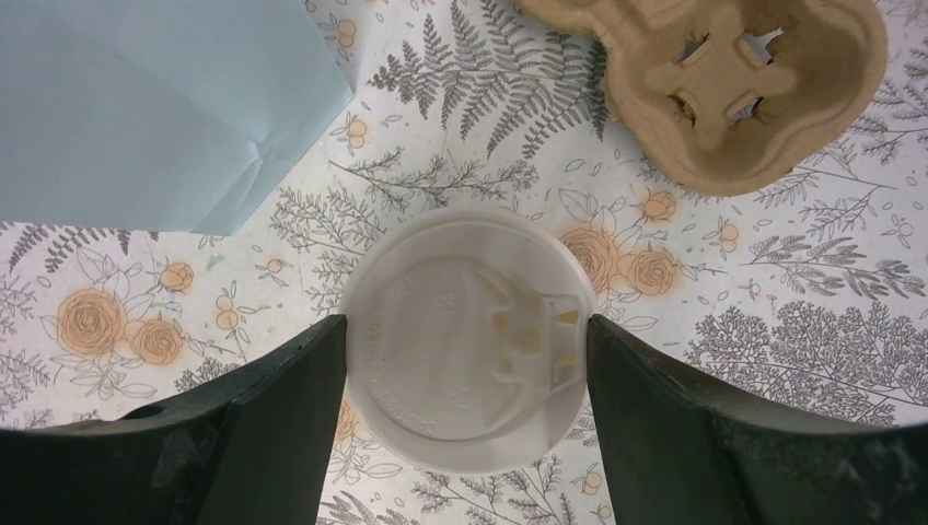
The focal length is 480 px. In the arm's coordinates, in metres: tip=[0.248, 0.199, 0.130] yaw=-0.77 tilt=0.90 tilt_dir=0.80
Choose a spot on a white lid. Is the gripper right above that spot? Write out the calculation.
White lid: at (468, 300)
Going straight down, the gripper lands at: (466, 326)
Error right in the image: about 0.001 m
Error up in the image: about 0.009 m
Image right, in the arm's axes = (cos(yaw), sin(yaw)) = (cos(-0.77), sin(-0.77)) = (0.718, -0.696)
Image up, in the arm's axes = (-sin(yaw), cos(yaw)) = (0.696, 0.718)
Move = error right * image right + error up * image up = 0.001 * (0.718, -0.696) + 0.009 * (0.696, 0.718) = (0.007, 0.006) m
Target = tip + move = (0.248, 0.199) + (0.007, 0.006) = (0.255, 0.205) m
Distance to move = sqrt(0.007^2 + 0.006^2) = 0.009 m
Lined up (within 0.02 m)? 0.009 < 0.02, so yes
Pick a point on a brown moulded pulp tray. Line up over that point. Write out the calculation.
Brown moulded pulp tray: at (729, 112)
Going straight down, the gripper lands at: (466, 326)
Error right in the image: about 0.144 m
Error up in the image: about 0.106 m
Image right, in the arm's axes = (cos(yaw), sin(yaw)) = (cos(-0.77), sin(-0.77)) = (0.718, -0.696)
Image up, in the arm's axes = (-sin(yaw), cos(yaw)) = (0.696, 0.718)
Move = error right * image right + error up * image up = 0.144 * (0.718, -0.696) + 0.106 * (0.696, 0.718) = (0.177, -0.024) m
Target = tip + move = (0.248, 0.199) + (0.177, -0.024) = (0.425, 0.175) m
Distance to move = sqrt(0.177^2 + (-0.024)^2) = 0.179 m
Already lined up (within 0.02 m)? 0.179 >= 0.02, so no
